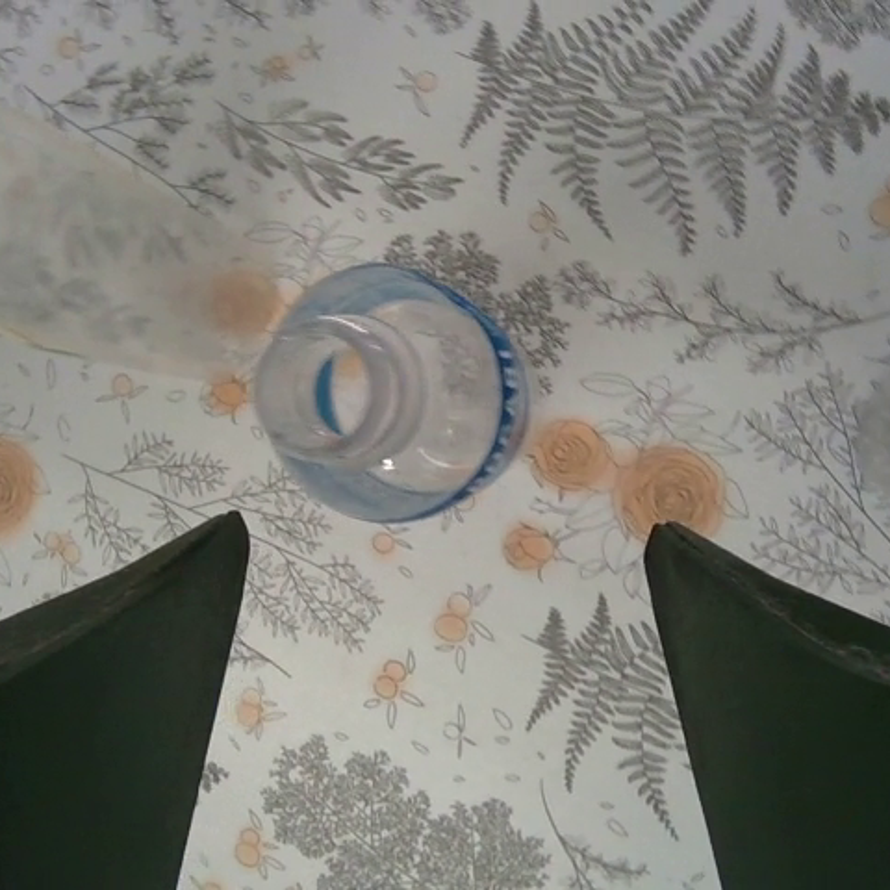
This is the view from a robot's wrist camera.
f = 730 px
How far should the end effector advance along its axis to be level with the tall bottle at (43, 262)? Tell me briefly. 68 millimetres ahead.
how far left-right is the tall bottle at (43, 262) relative to the hand
Tell me briefly. Around 100 millimetres to the left.
